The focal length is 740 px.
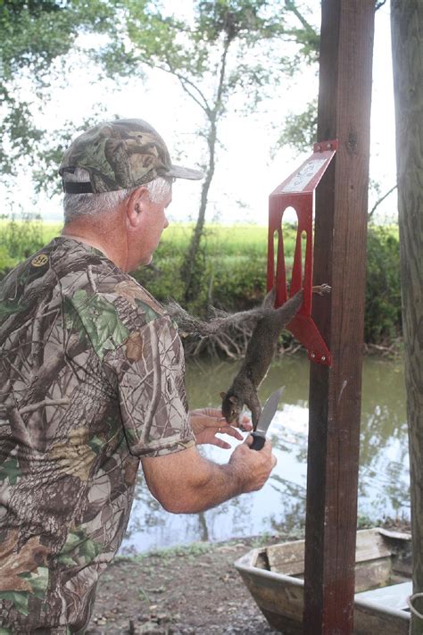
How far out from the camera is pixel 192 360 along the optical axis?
38.8 ft

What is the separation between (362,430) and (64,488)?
7.99 m

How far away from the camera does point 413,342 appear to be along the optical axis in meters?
2.29

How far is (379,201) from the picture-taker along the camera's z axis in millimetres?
12234

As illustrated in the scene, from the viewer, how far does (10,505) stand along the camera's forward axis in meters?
1.68

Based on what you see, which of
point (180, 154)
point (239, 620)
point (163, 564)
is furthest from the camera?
point (180, 154)

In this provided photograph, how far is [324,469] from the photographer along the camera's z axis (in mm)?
2613

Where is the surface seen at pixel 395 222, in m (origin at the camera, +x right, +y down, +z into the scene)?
(3.49, -1.79, 13.95)

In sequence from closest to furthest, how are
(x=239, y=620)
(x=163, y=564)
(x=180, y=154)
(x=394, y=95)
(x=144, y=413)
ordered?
(x=144, y=413) < (x=394, y=95) < (x=239, y=620) < (x=163, y=564) < (x=180, y=154)

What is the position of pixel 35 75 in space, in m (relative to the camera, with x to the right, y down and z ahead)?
(-2.81, -3.85, 11.74)

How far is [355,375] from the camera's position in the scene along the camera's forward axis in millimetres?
2637

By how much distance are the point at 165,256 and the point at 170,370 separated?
36.8ft

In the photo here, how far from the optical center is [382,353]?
1336cm

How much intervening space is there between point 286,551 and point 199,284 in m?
8.76

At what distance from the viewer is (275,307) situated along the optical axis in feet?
9.13

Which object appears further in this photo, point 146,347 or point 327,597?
point 327,597

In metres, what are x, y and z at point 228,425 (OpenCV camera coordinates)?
(0.06, 0.36, 2.47)

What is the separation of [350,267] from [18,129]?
1021cm

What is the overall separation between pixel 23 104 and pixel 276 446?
698 centimetres

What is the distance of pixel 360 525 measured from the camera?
5.72m

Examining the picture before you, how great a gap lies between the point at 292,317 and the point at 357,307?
0.23 metres

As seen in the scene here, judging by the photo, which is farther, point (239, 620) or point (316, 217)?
point (239, 620)
